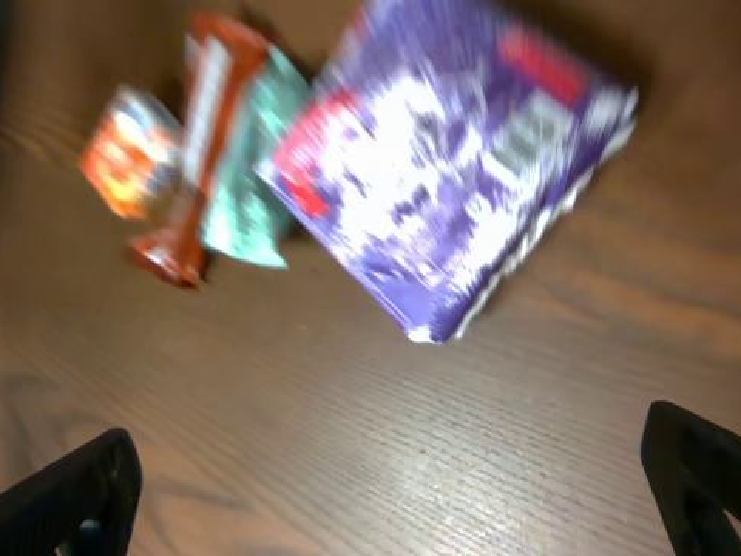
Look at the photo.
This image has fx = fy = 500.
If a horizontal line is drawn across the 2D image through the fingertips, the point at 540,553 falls below it.
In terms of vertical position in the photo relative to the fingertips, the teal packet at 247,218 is further up.
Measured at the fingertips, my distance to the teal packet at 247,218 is 20.2 cm.
